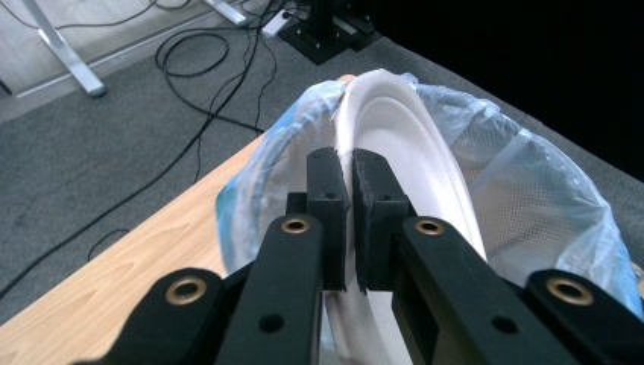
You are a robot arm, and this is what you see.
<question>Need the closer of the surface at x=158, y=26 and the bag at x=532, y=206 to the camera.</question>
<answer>The bag at x=532, y=206.</answer>
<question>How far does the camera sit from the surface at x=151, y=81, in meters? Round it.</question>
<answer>1.46 m.</answer>
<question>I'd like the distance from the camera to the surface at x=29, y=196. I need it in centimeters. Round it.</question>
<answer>114 cm.</answer>
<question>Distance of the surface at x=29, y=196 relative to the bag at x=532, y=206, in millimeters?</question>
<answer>1479 mm.</answer>
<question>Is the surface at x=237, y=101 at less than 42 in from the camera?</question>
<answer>No.</answer>
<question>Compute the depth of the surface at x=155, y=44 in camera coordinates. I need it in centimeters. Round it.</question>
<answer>159 cm.</answer>
